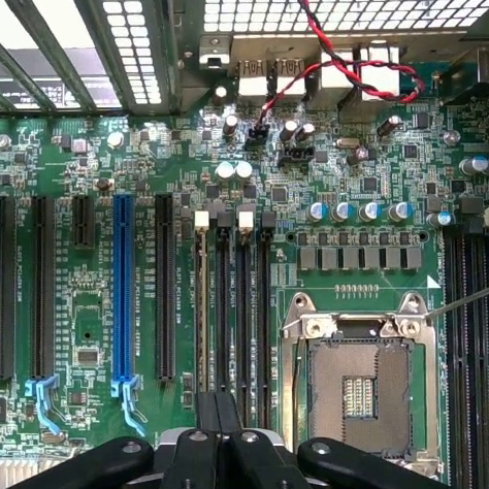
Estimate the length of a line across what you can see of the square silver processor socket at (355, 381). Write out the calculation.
Actual size ≈ 7.7 cm
Edges: (284, 381), (437, 381)
Size in the image = 437 - 284 = 153 px
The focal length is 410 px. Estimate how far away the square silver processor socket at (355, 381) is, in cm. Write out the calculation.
Distance from the camera = focal length · actual size / size in the image = 410 · 7.7 / 153 = 20.6 cm
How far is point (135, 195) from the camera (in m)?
0.208
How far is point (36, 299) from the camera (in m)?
0.201
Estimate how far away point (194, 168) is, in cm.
20.8
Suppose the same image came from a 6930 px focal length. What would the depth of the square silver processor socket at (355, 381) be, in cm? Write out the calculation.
Distance from the camera = focal length · actual size / size in the image = 6930 · 7.7 / 153 = 348.8 cm
